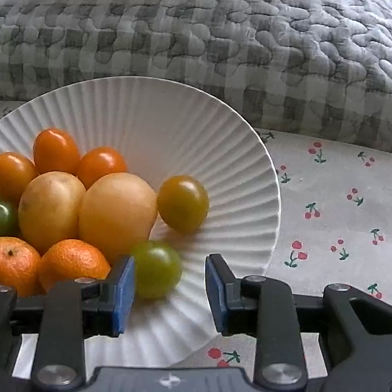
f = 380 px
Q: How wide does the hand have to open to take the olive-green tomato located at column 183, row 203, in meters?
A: 0.03 meters.
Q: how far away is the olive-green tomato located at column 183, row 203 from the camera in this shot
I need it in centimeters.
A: 20 centimeters.
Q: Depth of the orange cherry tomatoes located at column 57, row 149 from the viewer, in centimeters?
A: 23 centimeters.
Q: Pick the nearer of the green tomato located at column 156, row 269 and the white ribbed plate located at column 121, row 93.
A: The green tomato.
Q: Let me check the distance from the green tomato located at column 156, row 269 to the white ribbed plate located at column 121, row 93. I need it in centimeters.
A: 14 centimeters.
